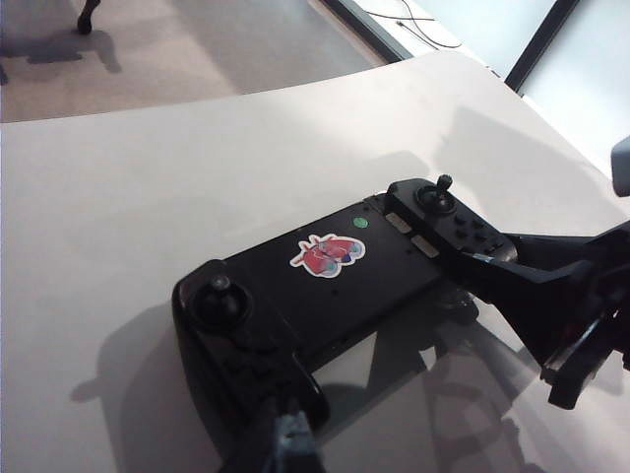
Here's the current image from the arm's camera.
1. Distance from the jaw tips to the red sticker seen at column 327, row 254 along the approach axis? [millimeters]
Roughly 175 mm.
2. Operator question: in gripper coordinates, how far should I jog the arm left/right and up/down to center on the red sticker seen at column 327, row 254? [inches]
0.4 in to the right; 2.6 in down.
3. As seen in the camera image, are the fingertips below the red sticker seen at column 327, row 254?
Yes.
